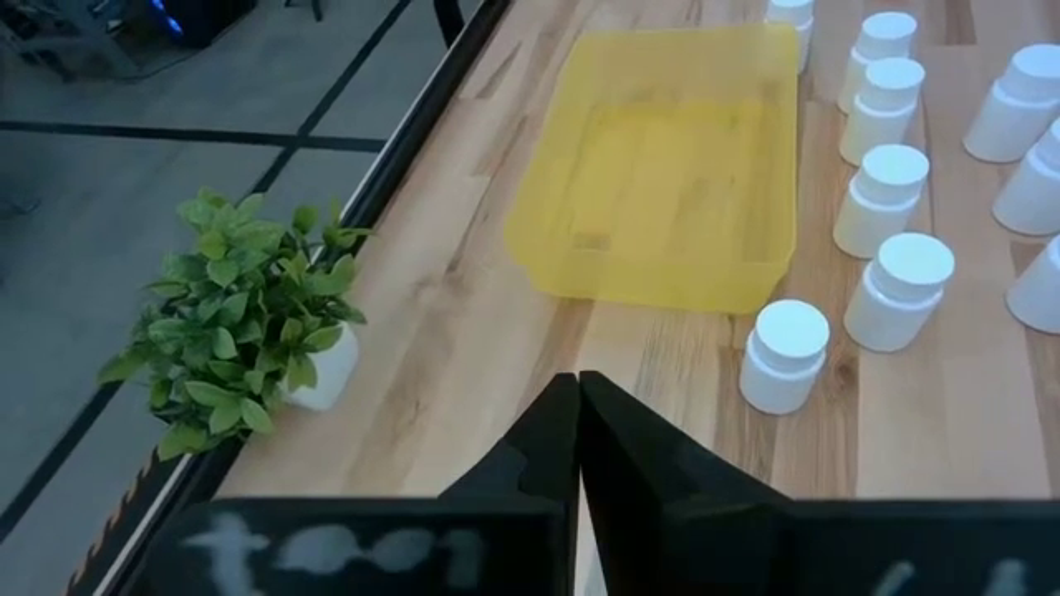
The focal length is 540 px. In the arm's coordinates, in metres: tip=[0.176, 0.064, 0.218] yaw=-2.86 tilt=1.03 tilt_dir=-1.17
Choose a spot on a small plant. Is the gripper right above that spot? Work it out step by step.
Small plant: at (252, 312)
Going straight down, the gripper lands: below the image
Offset right in the image ≈ -0.207 m
Offset up in the image ≈ 0.139 m
Image right, in the arm's axes = (cos(yaw), sin(yaw)) = (cos(-2.86), sin(-2.86)) = (-0.961, -0.278)
Image up, in the arm's axes = (-sin(yaw), cos(yaw)) = (0.278, -0.961)
Move = offset right × image right + offset up × image up = -0.207 × (-0.961, -0.278) + 0.139 × (0.278, -0.961) = (0.238, -0.076) m
Target = tip + move = (0.176, 0.064) + (0.238, -0.076) = (0.414, -0.012) m
Distance to move = √(0.238² + (-0.076)²) = 0.250 m
Lined up (within 0.02 m)? 0.250 ≥ 0.02, so no
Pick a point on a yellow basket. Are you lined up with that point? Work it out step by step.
Yellow basket: at (653, 216)
Going straight down, the gripper lands: below the image
Offset right in the image ≈ 0.044 m
Offset up in the image ≈ 0.271 m
Image right, in the arm's axes = (cos(yaw), sin(yaw)) = (cos(-2.86), sin(-2.86)) = (-0.961, -0.278)
Image up, in the arm's axes = (-sin(yaw), cos(yaw)) = (0.278, -0.961)
Move = offset right × image right + offset up × image up = 0.044 × (-0.961, -0.278) + 0.271 × (0.278, -0.961) = (0.033, -0.273) m
Target = tip + move = (0.176, 0.064) + (0.033, -0.273) = (0.209, -0.209) m
Distance to move = √(0.033² + (-0.273)²) = 0.275 m
Lined up (within 0.02 m)? 0.275 ≥ 0.02, so no
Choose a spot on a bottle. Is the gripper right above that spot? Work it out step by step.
Bottle: at (906, 273)
Going straight down, the gripper lands: below the image
Offset right in the image ≈ 0.161 m
Offset up in the image ≈ 0.135 m
Image right, in the arm's axes = (cos(yaw), sin(yaw)) = (cos(-2.86), sin(-2.86)) = (-0.961, -0.278)
Image up, in the arm's axes = (-sin(yaw), cos(yaw)) = (0.278, -0.961)
Move = offset right × image right + offset up × image up = 0.161 × (-0.961, -0.278) + 0.135 × (0.278, -0.961) = (-0.117, -0.174) m
Target = tip + move = (0.176, 0.064) + (-0.117, -0.174) = (0.059, -0.110) m
Distance to move = √((-0.117)² + (-0.174)²) = 0.210 m
Lined up (within 0.02 m)? 0.210 ≥ 0.02, so no
